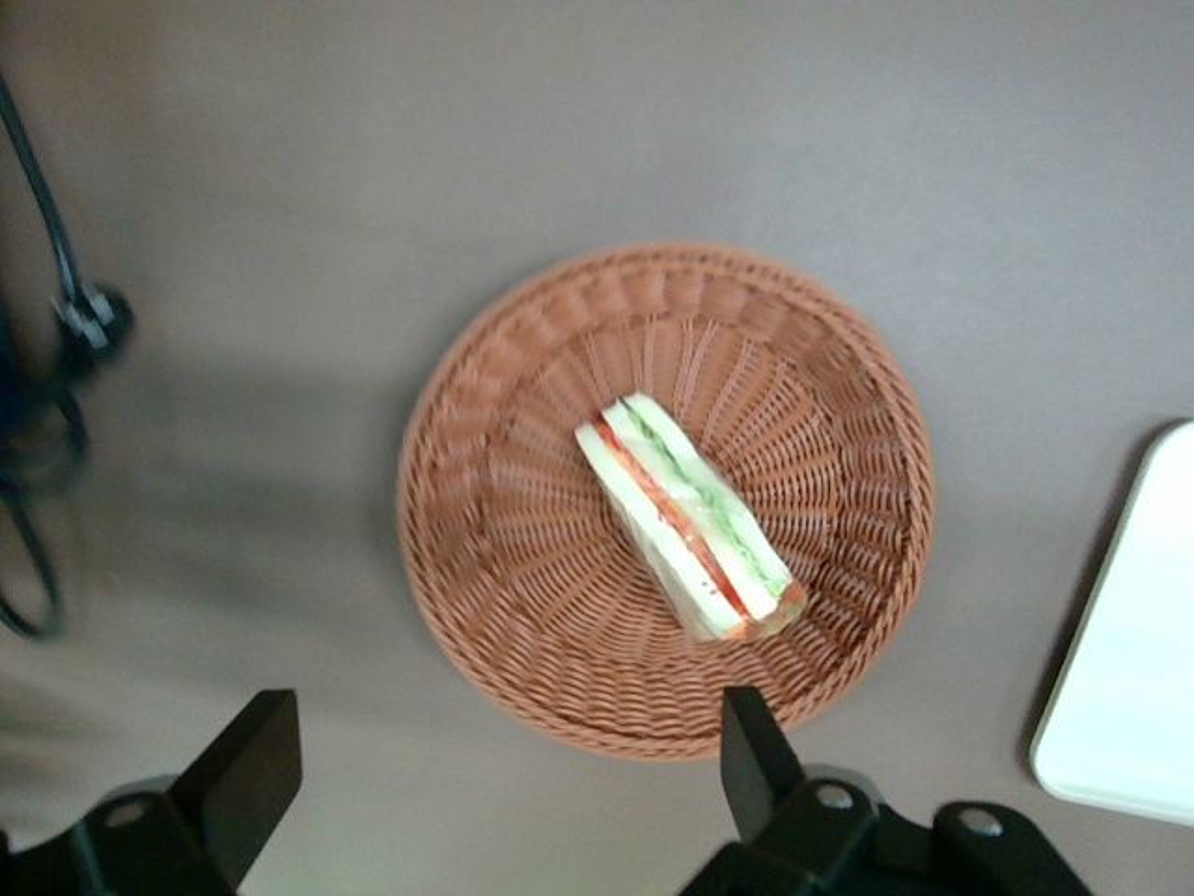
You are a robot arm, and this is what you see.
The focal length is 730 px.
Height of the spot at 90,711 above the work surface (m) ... 0.000
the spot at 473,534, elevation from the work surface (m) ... 0.019
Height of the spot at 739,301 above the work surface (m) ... 0.033
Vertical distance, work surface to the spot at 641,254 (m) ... 0.052
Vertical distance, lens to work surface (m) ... 0.434
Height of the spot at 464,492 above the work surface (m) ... 0.023
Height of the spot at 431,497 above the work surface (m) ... 0.047
